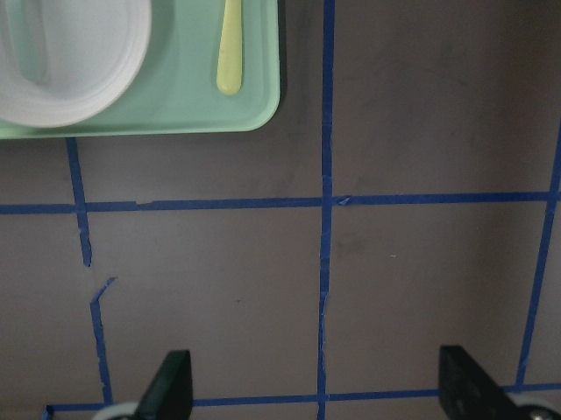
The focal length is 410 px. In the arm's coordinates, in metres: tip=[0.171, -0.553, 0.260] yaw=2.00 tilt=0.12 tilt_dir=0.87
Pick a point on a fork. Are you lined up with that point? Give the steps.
Fork: pixel (231, 47)
Spot straight below the gripper: (283, 216)
Error right in the picture ≈ -0.042 m
Error up in the picture ≈ 0.158 m
Picture right, in the arm's axes = (cos(yaw), sin(yaw)) = (cos(2.00), sin(2.00)) = (-0.416, 0.909)
Picture up, in the arm's axes = (-sin(yaw), cos(yaw)) = (-0.909, -0.416)
Move = error right × picture right + error up × picture up = -0.042 × (-0.416, 0.909) + 0.158 × (-0.909, -0.416) = (-0.126, -0.104) m
New position = tip + move = (0.171, -0.553) + (-0.126, -0.104) = (0.045, -0.657) m
Length of the move = √((-0.126)² + (-0.104)²) = 0.163 m
Lined up (within 0.02 m)? 0.163 ≥ 0.02, so no
